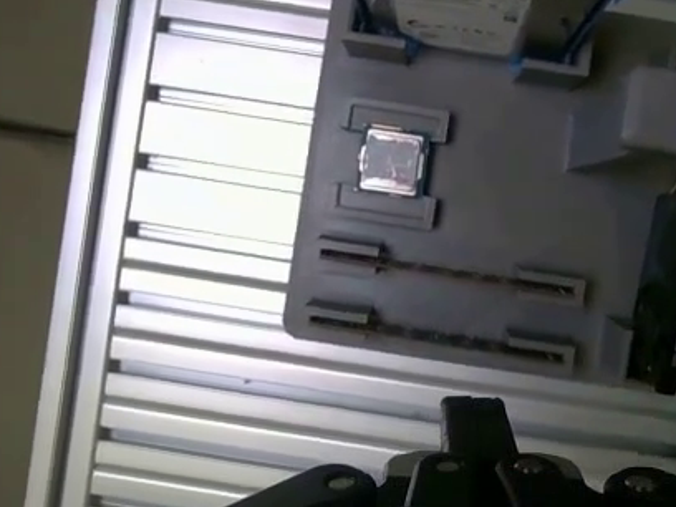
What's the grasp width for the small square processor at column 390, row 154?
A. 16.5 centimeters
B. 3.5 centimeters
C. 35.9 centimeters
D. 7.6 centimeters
B
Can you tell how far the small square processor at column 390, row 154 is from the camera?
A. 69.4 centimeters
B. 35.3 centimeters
B
